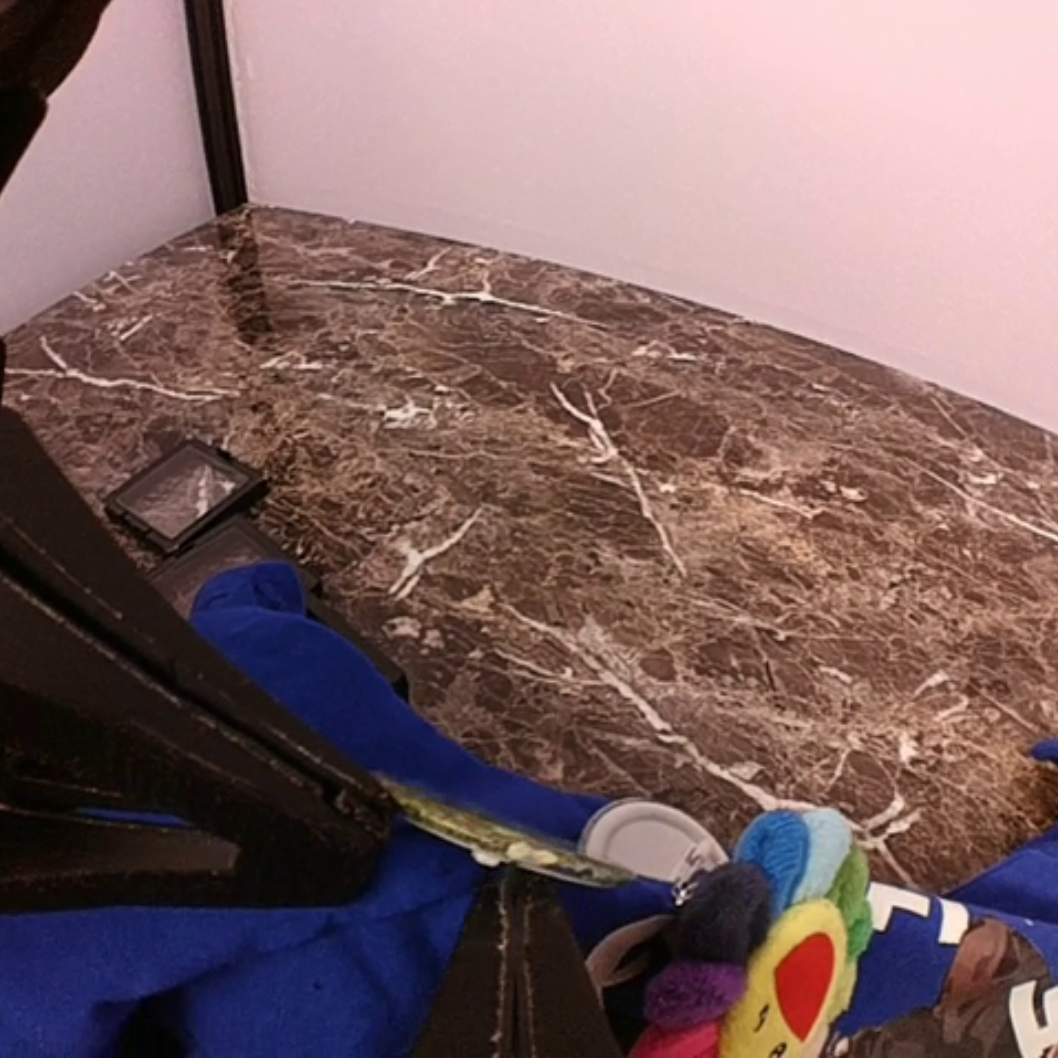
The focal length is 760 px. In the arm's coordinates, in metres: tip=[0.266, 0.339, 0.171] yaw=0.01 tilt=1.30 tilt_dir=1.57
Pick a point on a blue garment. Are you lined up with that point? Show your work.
Blue garment: pixel (336, 981)
Going straight down, the gripper lands at: (517, 912)
Offset right in the picture ≈ -0.025 m
Offset up in the picture ≈ -0.010 m
Picture right, in the arm's axes = (cos(yaw), sin(yaw)) = (cos(0.01), sin(0.01)) = (1.000, 0.010)
Picture up, in the arm's axes = (-sin(yaw), cos(yaw)) = (-0.010, 1.000)
Move = offset right × picture right + offset up × picture up = -0.025 × (1.000, 0.010) + (-0.010) × (-0.010, 1.000) = (-0.025, -0.010) m
Goal = tip + move = (0.266, 0.339) + (-0.025, -0.010) = (0.241, 0.329) m
Distance to move = √((-0.025)² + (-0.010)²) = 0.027 m
Lined up (within 0.02 m)? 0.027 ≥ 0.02, so no
